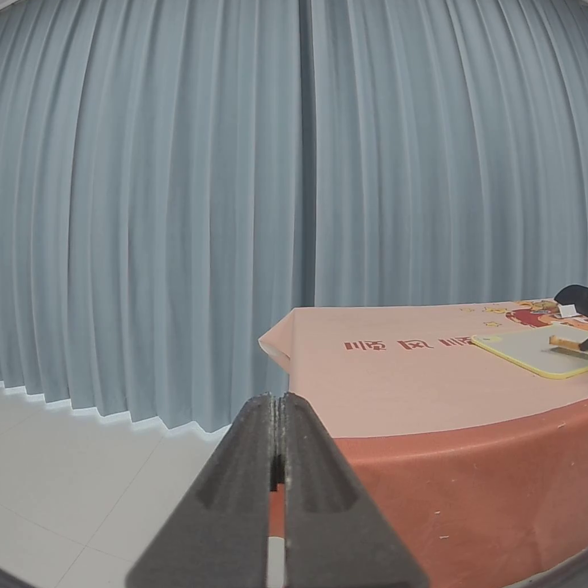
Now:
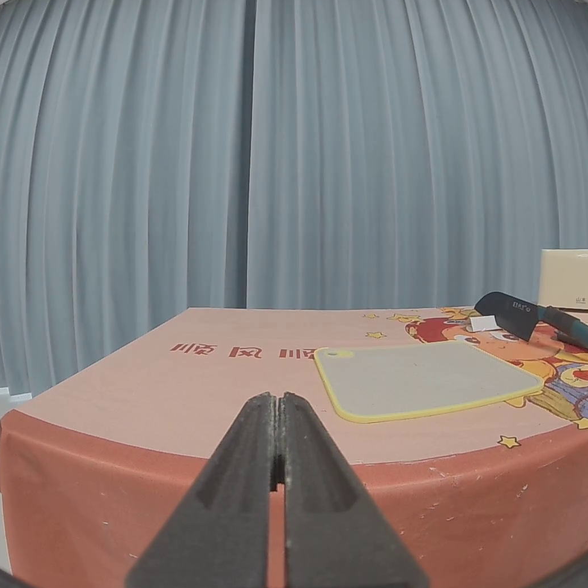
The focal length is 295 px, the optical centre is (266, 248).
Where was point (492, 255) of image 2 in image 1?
[531, 254]
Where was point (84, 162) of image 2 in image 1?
[133, 159]
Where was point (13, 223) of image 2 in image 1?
[52, 222]
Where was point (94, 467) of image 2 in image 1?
[451, 458]
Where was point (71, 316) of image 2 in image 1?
[119, 319]
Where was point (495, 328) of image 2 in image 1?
[577, 314]
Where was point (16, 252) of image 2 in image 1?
[56, 253]
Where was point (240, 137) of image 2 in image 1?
[303, 138]
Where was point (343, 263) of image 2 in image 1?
[403, 262]
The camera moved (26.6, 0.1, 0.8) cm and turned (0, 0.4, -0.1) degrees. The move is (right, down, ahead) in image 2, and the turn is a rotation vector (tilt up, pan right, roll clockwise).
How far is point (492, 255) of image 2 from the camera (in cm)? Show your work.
Same point in image 1: (531, 254)
Lens distortion: too large to triangulate
Depth ≈ 118.0 cm
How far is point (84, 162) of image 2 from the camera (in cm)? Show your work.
Same point in image 1: (133, 159)
Lens distortion: too large to triangulate
Depth ≈ 130.1 cm
